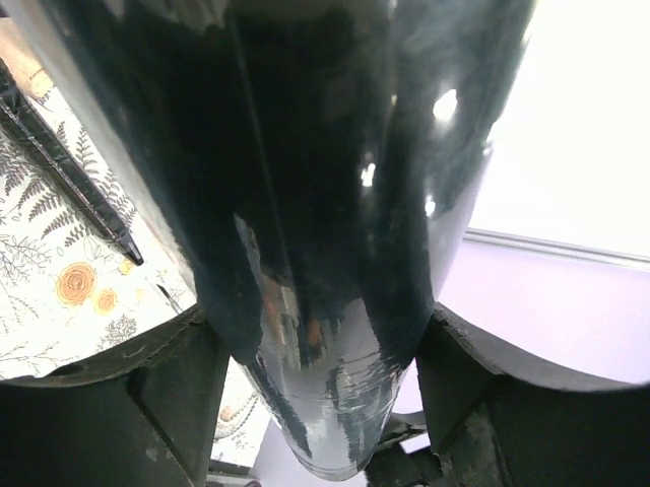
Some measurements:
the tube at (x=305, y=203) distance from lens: 0.065 metres
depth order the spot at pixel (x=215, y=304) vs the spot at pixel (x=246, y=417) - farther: The spot at pixel (x=246, y=417)
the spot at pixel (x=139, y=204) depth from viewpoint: 0.076 metres
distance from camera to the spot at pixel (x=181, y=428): 0.092 metres
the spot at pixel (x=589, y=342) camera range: 0.914 metres
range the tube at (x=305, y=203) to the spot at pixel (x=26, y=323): 0.351 metres
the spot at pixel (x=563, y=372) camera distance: 0.075 metres
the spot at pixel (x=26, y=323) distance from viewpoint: 0.315 metres
